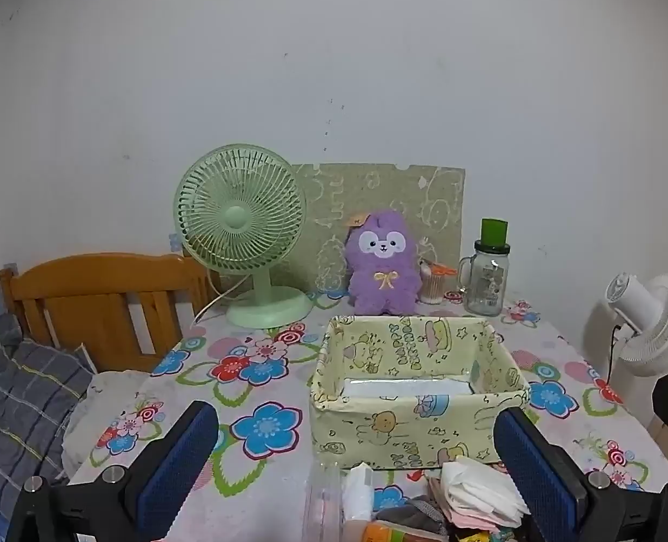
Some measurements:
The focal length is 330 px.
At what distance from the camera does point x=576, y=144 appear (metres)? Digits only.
0.620
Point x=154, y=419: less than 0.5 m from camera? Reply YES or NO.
YES
